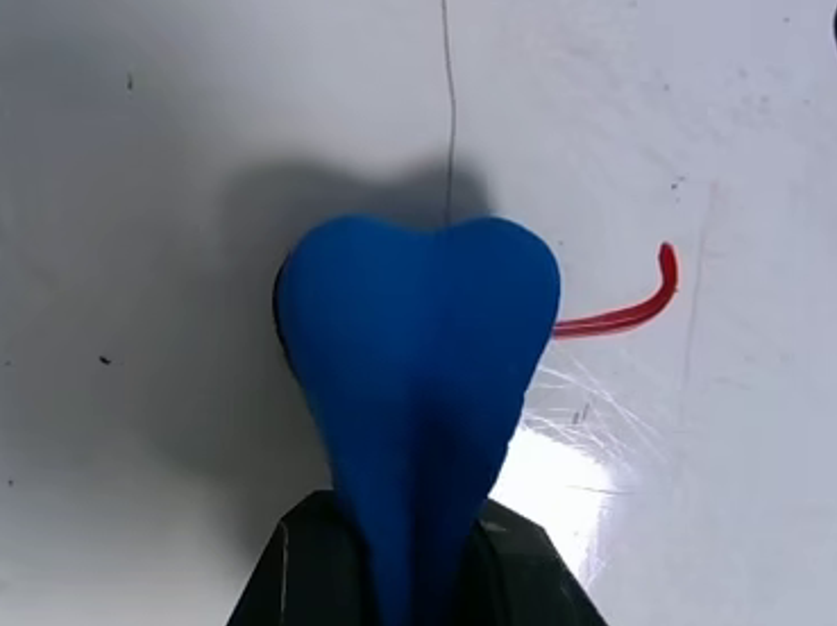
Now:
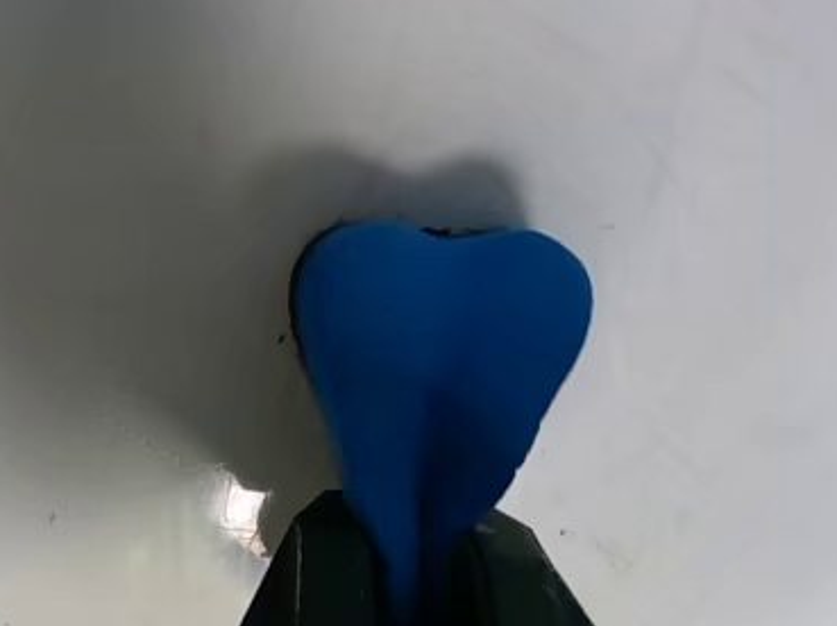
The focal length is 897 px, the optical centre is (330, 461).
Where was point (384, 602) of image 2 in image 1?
on the gripper
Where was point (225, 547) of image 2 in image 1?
out of view
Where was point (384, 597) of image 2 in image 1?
on the gripper
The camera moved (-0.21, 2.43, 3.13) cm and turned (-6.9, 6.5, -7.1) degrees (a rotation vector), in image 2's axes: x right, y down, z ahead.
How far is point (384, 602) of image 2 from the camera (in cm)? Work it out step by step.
Same point in image 1: it moves with the camera, so can't triangulate
Estimated depth: about 11.0 cm
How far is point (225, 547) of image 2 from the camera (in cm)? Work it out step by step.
Same point in image 1: out of view, so can't triangulate
Estimated depth: about 15.1 cm
